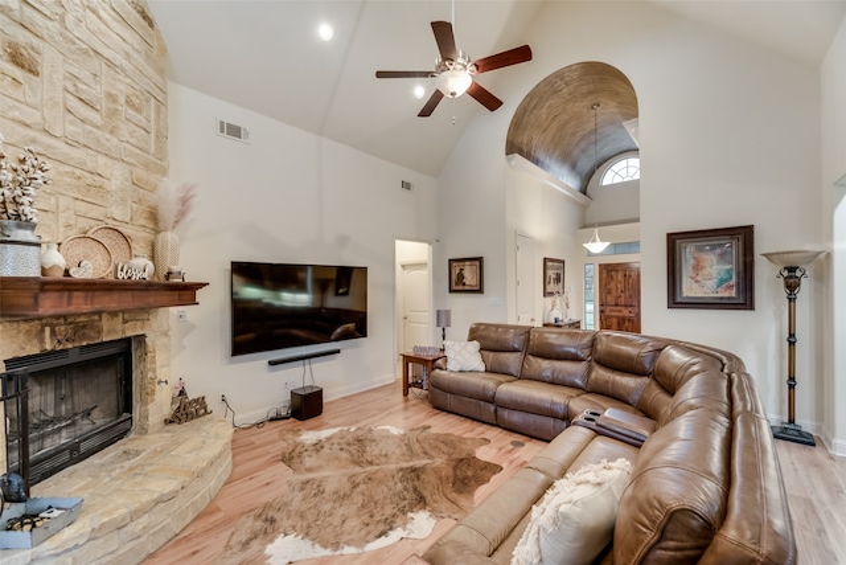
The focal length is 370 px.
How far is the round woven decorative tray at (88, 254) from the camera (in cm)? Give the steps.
Edge pixels: (60, 252), (110, 252)
True size: about 32.1 cm
Size in pixels = 110 - 60 = 50 px
Distance = focal length * true size / size in pixels = 370 * 32.1 / 50 = 237.5 cm
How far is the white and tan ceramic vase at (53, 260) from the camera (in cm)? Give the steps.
Edge pixels: (53, 243), (53, 277)
True size: about 19.3 cm
Size in pixels = 277 - 243 = 34 px
Distance = focal length * true size / size in pixels = 370 * 19.3 / 34 = 210.0 cm
